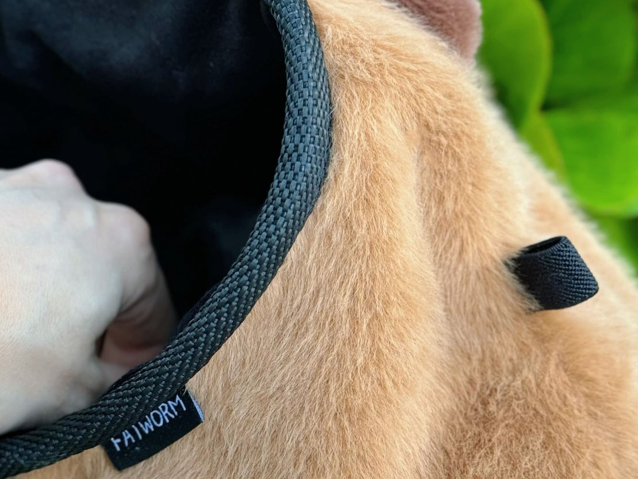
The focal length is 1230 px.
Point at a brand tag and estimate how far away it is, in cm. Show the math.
Location: (154, 431)
Opposite edges: (110, 460), (196, 403)
Size in pixels = √((196 − 110)² + (460 − 403)²) = 103 px
Real size ≈ 3.3 cm
Distance = focal length × real size ÷ size in pixels = 1230 × 3.3 ÷ 103 = 39.4 cm
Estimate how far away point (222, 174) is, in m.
0.52
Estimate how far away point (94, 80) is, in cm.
51.1
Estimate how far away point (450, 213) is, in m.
0.40
